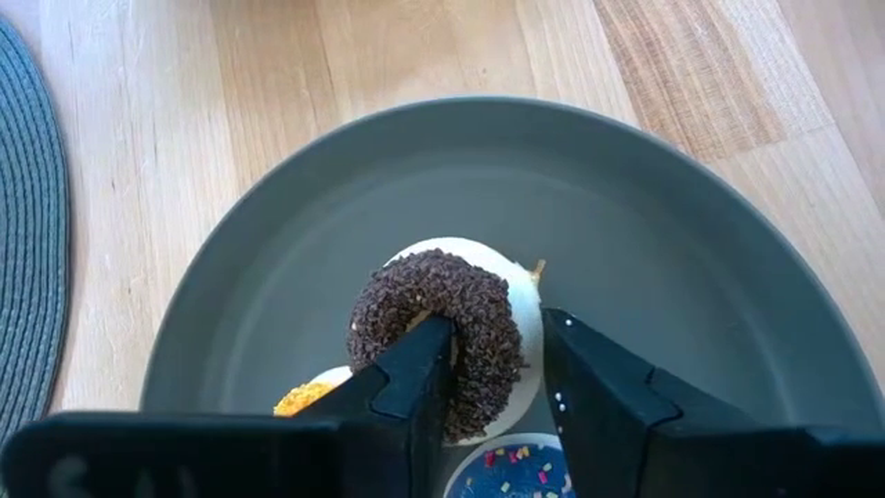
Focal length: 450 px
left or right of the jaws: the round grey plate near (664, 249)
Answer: It's right for the round grey plate near (664, 249).
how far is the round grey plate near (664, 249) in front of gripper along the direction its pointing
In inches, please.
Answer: Approximately 1.3 in.
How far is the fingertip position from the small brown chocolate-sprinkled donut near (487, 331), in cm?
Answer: About 0.5 cm.
